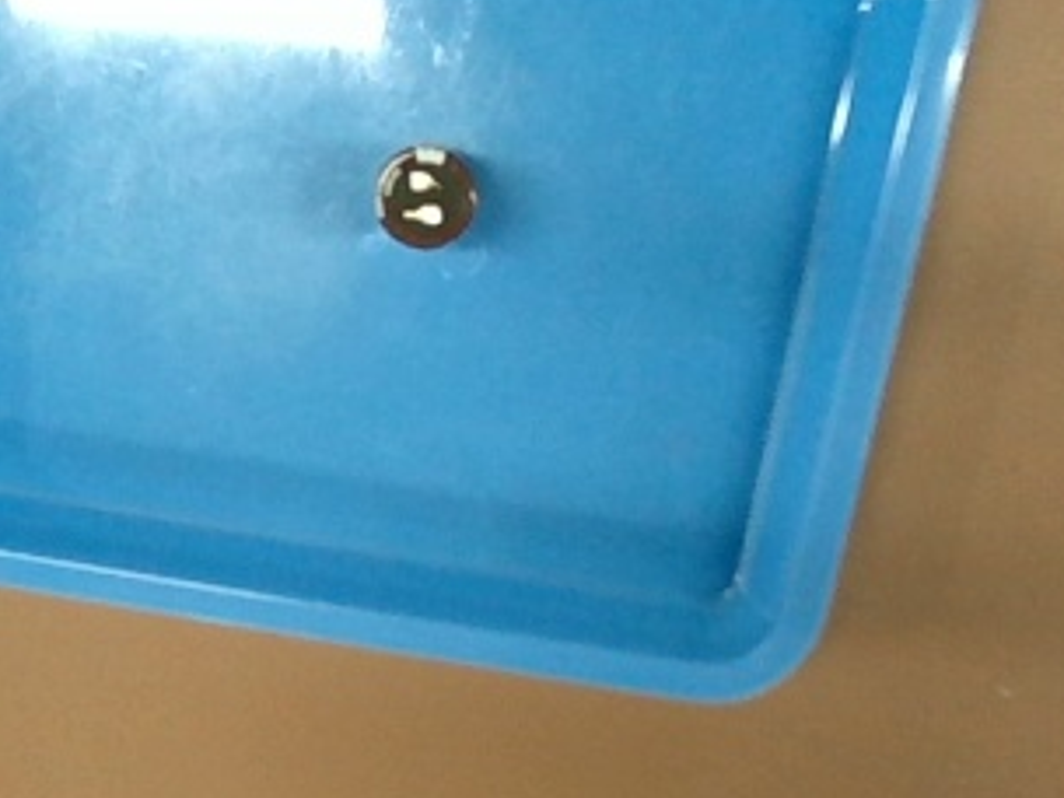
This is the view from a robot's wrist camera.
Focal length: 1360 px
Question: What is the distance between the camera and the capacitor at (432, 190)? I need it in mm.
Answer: 402 mm.

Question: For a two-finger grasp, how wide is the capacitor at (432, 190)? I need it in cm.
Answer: 3.0 cm.

